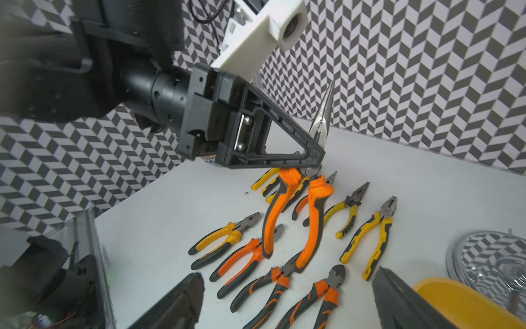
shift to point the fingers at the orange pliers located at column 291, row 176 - Right by 0.013 metres, up by 0.010 metres
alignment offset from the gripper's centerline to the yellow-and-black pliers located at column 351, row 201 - Right by 0.161 metres, down by 0.143 metres
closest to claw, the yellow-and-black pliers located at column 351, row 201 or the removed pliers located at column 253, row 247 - The removed pliers
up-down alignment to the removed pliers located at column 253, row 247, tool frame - Down by 0.197 metres
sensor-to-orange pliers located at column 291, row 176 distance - 0.166 metres
